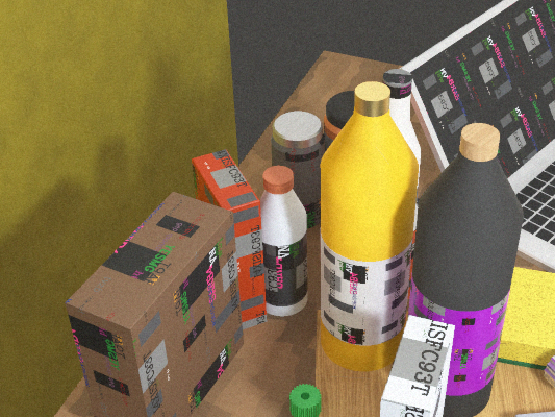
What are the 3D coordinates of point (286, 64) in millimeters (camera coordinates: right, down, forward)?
(29, -445, 2854)

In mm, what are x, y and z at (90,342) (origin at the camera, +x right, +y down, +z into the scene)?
(-160, 115, 797)

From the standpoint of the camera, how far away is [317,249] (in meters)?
1.09

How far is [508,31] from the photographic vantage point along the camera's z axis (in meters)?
1.16

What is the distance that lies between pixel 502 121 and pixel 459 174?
43.4 cm

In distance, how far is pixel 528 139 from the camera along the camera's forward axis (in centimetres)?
117.3

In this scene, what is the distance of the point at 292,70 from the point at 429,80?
1.78 m

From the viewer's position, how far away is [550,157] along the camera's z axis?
1.19m

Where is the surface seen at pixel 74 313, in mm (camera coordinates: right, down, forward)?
(-170, 88, 781)

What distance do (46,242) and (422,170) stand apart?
18.99 inches

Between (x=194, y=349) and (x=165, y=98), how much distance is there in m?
0.56

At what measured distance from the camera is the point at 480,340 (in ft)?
2.70

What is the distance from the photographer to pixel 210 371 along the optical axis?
0.92 m

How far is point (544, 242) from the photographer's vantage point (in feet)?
3.50

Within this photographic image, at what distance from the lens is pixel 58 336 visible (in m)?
1.23

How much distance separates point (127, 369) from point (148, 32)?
1.953ft

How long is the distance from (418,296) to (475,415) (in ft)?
0.53

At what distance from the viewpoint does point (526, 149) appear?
116.9cm
